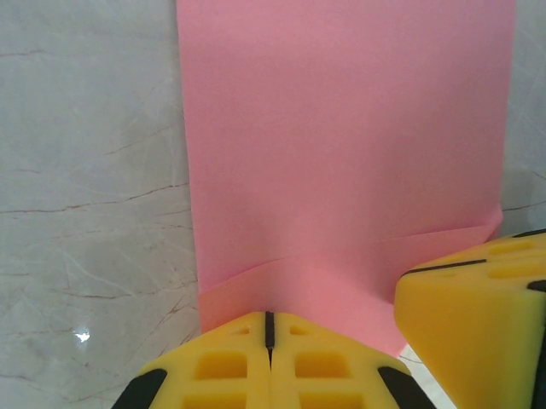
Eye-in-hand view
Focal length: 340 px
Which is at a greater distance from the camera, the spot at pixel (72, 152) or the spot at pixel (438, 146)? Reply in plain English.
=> The spot at pixel (438, 146), I'd say.
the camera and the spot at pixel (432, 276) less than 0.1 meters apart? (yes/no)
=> yes
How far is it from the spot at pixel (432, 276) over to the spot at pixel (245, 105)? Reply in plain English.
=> Approximately 0.063 meters.
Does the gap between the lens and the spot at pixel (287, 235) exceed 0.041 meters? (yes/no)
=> yes
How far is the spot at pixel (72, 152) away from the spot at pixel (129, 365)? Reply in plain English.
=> Approximately 0.056 meters.
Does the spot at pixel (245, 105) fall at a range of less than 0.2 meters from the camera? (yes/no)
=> yes
